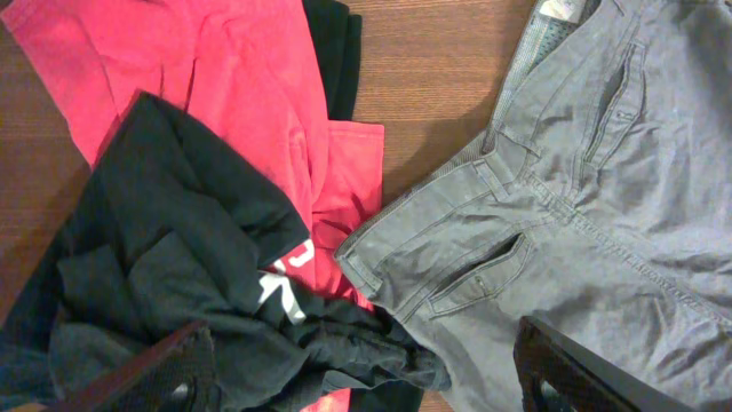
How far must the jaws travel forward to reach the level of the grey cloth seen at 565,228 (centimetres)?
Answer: 25.8 centimetres
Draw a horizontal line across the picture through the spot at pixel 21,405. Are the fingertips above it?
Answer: yes
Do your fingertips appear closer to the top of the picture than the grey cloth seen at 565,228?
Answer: no
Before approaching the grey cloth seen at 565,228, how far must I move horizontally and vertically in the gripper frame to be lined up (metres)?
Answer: right by 0.202 metres / down by 0.113 metres
